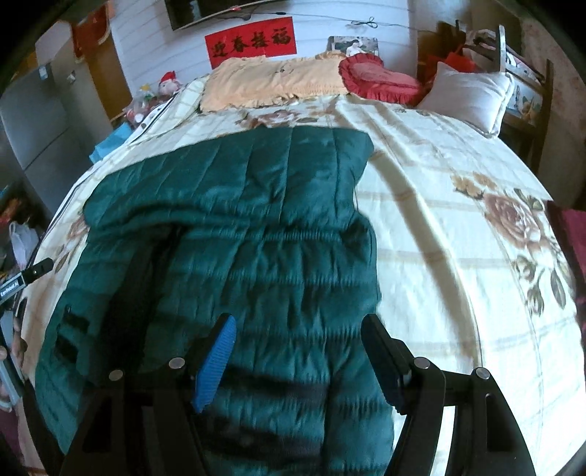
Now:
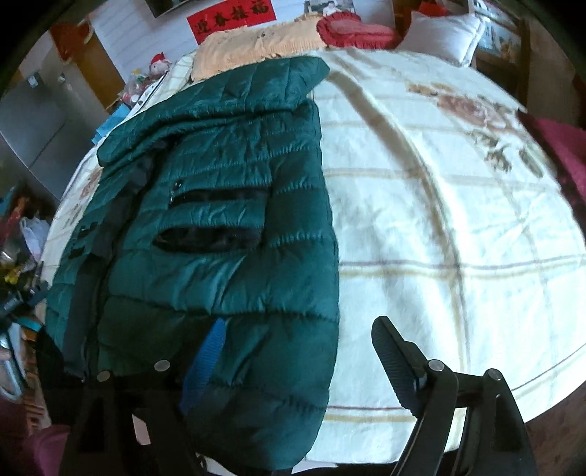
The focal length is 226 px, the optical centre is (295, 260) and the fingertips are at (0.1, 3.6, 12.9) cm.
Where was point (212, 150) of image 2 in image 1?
[237, 283]
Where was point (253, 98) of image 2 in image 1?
[294, 207]
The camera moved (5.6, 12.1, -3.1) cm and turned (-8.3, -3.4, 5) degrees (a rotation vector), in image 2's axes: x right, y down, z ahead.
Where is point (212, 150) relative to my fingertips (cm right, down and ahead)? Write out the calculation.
Same point in image 1: (237, 283)
Lens distortion: too large to triangulate
Depth by eye ≈ 21.9 cm
Right of the camera ≈ -9.2 cm
Down from the camera ≈ -12.3 cm
From the fingertips = (right, down, depth) − fingertips = (-9.2, -12.3, 21.9) − (0.1, 3.6, 12.9) = (-9.3, -15.9, 9.0) cm
If I closed now, would that point be between the fingertips? no
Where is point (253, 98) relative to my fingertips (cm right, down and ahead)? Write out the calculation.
Same point in image 1: (294, 207)
Lens distortion: too large to triangulate
Depth by eye ≈ 22.5 cm
Right of the camera ≈ -5.2 cm
Down from the camera ≈ -20.1 cm
From the fingertips = (right, down, depth) − fingertips = (-5.2, -20.1, 22.5) − (0.1, 3.6, 12.9) = (-5.3, -23.7, 9.6) cm
If I closed now, would that point be between the fingertips? no
